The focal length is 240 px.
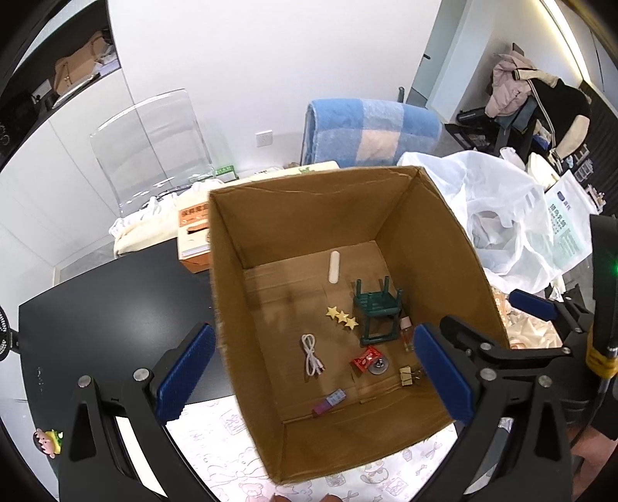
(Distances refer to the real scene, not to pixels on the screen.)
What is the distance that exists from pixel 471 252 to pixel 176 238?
0.515 m

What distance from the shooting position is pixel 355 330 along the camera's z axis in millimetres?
381

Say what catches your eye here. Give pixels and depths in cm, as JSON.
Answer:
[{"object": "dark counter", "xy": [116, 309], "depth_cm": 35.5}]

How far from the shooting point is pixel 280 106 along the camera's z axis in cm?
97.8

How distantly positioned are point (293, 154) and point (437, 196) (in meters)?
1.188

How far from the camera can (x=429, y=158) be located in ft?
1.616

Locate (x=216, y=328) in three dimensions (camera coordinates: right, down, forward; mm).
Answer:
(-169, 127, 371)

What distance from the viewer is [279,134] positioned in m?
1.125

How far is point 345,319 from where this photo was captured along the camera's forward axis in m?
0.380

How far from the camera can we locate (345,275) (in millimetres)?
423

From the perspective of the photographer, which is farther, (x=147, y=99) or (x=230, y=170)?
(x=230, y=170)

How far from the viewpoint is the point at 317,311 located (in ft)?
1.279

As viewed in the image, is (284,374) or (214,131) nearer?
(284,374)

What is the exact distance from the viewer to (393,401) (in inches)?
11.72

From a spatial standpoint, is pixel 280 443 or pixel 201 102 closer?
pixel 280 443

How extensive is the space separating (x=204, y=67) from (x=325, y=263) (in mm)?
903

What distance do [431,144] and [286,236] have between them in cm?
57.7

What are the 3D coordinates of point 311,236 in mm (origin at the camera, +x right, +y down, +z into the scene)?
(-4, -29, 380)
